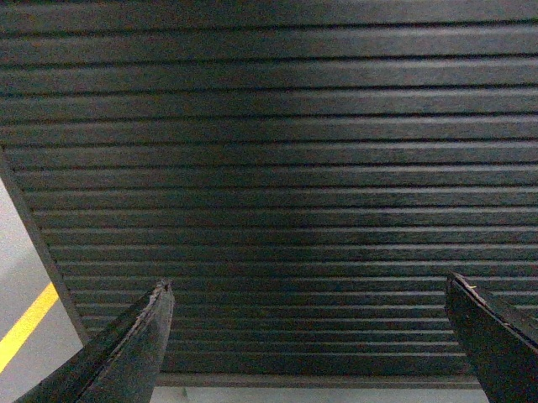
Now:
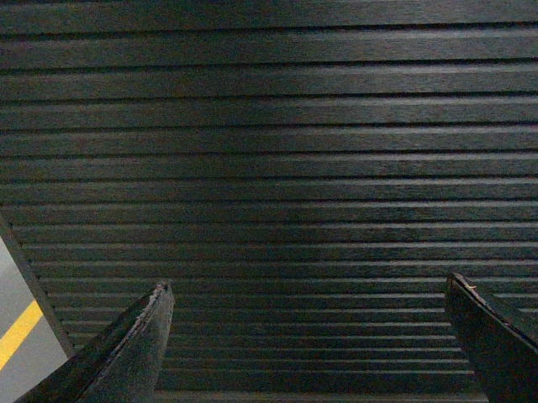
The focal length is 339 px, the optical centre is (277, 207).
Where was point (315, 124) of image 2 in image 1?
[314, 116]
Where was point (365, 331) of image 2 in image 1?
[359, 314]
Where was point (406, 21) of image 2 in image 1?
[399, 18]
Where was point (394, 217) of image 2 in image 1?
[387, 203]
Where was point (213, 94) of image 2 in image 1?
[217, 87]
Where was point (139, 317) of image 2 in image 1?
on the gripper
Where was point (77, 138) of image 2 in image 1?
[82, 130]
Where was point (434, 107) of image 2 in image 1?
[424, 99]
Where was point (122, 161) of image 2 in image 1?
[126, 153]
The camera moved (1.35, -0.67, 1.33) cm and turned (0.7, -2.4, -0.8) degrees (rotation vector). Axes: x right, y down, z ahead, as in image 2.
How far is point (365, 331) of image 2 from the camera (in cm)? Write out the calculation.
In image 1: (359, 314)
Lens distortion: small
With the camera's turn undone = (359, 314) rotated by (-0.7, 2.4, 0.8) degrees = (373, 321)
Disparity in y = 321 - 331 = -10 px
Pixels from centre = 321 - 207 = 114 px
Depth = (focal length * move down - pixels from centre * move ahead) / disparity = (339 * (-0.67) - 114 * 1.33) / (-10) = (-227.13 - 151.62) / (-10) = -378.75 / (-10) = 37.9 cm
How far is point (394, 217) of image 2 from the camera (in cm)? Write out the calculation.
In image 1: (387, 203)
Lens distortion: small
With the camera's turn undone = (387, 203) rotated by (-0.7, 2.4, 0.8) degrees = (403, 209)
Disparity in x = 403 - 394 = 9 px, too small to triangulate
Depth: about 31.1 cm
